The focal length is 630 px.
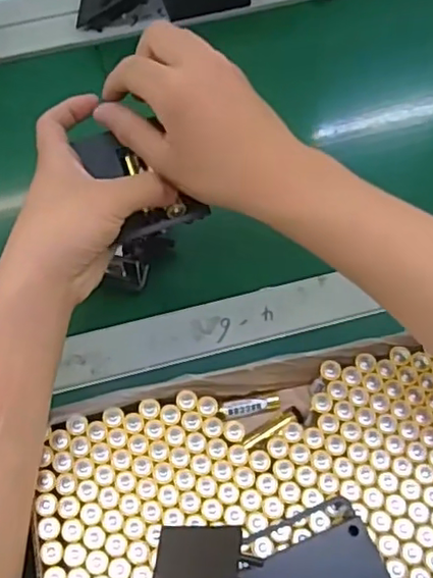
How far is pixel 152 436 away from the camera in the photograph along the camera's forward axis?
1.325 feet

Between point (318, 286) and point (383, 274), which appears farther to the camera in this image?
point (318, 286)

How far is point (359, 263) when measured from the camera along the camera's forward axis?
0.39 m

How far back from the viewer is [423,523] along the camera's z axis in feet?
1.28

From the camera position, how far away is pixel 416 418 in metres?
0.42

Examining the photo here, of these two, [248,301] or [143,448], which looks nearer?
[143,448]

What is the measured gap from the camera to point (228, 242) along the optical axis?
1.843 feet

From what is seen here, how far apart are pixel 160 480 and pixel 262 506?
2.56 inches

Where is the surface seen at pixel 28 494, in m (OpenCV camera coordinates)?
(-0.114, 0.125, 0.373)

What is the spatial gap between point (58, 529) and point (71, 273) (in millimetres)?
157

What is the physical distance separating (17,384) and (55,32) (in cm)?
41.4

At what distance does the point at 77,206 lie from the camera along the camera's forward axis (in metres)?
0.38

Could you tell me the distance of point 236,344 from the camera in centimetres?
48.7

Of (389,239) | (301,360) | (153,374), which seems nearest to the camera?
(389,239)

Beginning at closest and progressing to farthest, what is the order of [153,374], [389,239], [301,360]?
[389,239]
[301,360]
[153,374]

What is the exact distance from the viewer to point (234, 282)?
1.862 ft

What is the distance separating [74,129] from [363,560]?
32.8cm

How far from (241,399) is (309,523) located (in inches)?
3.94

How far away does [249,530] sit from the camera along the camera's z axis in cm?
38.3

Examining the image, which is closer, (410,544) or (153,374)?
(410,544)

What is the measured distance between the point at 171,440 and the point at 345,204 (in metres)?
0.18

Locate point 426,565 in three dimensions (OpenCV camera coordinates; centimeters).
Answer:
(12.4, 16.3, 37.9)

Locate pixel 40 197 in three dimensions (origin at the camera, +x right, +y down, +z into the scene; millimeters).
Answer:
(-110, -57, 387)
